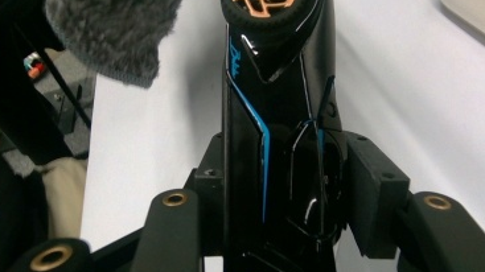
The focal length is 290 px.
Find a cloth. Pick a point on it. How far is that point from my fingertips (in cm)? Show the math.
Where the fingertips would meet: at (282, 147), depth ≈ 11.2 cm
Cloth: at (111, 8), depth ≈ 10.0 cm
Ahead = object depth - fingertip depth = 10.0 - 11.2 = -1.2 cm
Right of the fingertips ≈ -6.1 cm
Down from the fingertips ≈ -4.9 cm
Straight-line distance = sqrt(ahead^2 + right^2 + down^2) = sqrt((-1.2)^2 + (-6.1)^2 + (-4.9)^2) = 7.9 cm
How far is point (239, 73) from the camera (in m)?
0.079
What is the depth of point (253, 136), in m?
0.077
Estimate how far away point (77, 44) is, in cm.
10.3
